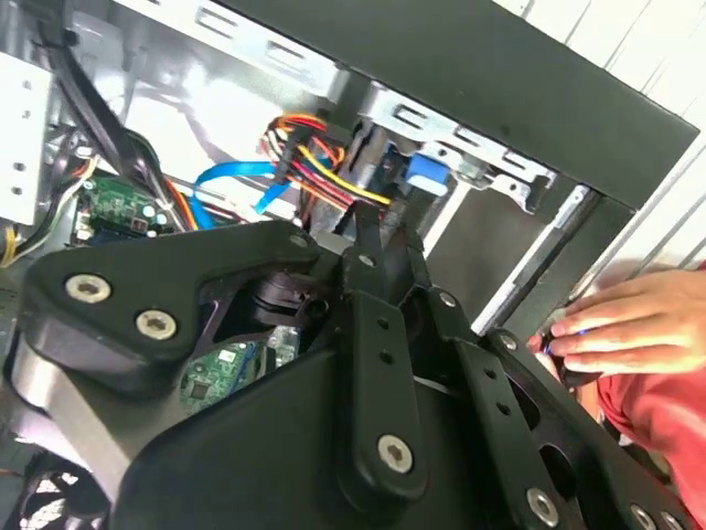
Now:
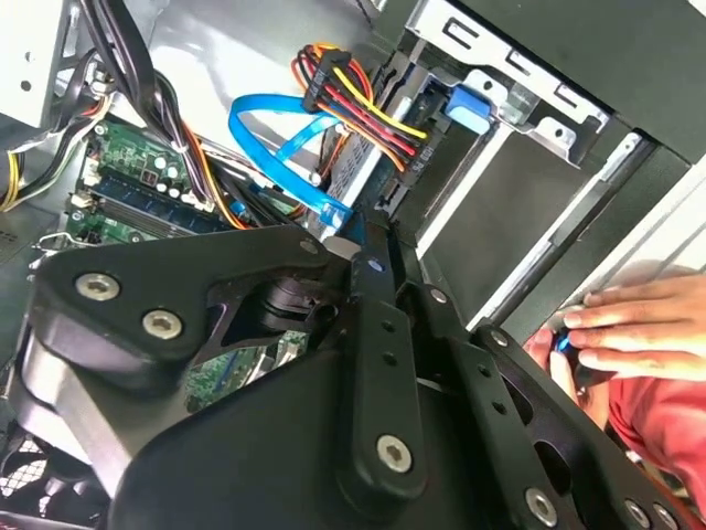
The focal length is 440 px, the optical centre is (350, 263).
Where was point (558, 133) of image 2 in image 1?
[513, 187]
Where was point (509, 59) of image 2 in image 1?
[457, 134]
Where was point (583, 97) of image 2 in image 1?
[530, 160]
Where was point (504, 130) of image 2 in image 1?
[462, 188]
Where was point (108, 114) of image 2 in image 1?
[95, 169]
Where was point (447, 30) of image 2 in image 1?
[397, 114]
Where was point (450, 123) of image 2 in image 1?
[411, 187]
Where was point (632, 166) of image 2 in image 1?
[583, 214]
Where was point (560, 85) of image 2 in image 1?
[508, 152]
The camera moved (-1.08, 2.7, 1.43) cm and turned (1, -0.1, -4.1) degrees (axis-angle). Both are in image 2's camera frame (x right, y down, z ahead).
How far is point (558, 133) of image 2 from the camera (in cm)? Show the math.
Match in image 1: (513, 187)
Lens distortion: small
Corrected for the turn = (513, 187) rotated by (-1, 0.1, 4.1) degrees = (518, 207)
Shift in y = 207 − 133 = 74 px
Pixels from centre = 207 − 263 = -56 px
Depth = (focal length × move down − pixels from centre × move ahead) ÷ shift = (440 × 2.7 − (-56) × 1.43) ÷ 74 = (1188 − (-80.08)) ÷ 74 = 1268.08 ÷ 74 = 17.1 cm
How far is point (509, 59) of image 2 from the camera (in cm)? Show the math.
Match in image 1: (457, 134)
Lens distortion: small
Corrected for the turn = (457, 134) rotated by (-1, 0.1, 4.1) degrees = (466, 150)
Shift in y = 150 − 59 = 91 px
Pixels from centre = 150 − 263 = -113 px
Depth = (focal length × move down − pixels from centre × move ahead) ÷ shift = (440 × 2.7 − (-113) × 1.43) ÷ 91 = (1188 − (-161.59)) ÷ 91 = 1349.59 ÷ 91 = 14.8 cm
